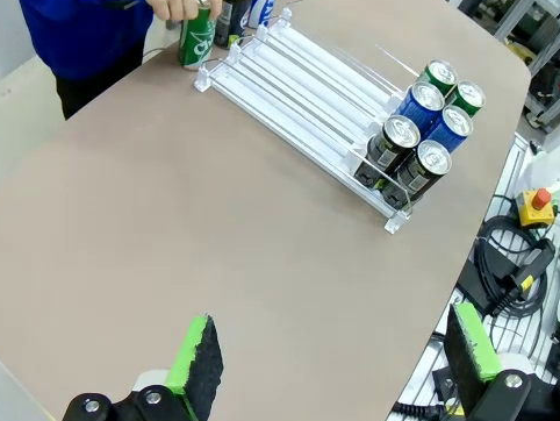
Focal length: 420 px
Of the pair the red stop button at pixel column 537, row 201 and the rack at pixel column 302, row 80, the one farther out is the red stop button.
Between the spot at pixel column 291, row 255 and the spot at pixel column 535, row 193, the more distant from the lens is the spot at pixel column 535, row 193.
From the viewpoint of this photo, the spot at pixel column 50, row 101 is 1541 mm away.
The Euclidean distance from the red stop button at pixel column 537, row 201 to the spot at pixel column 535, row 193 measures 44 mm.
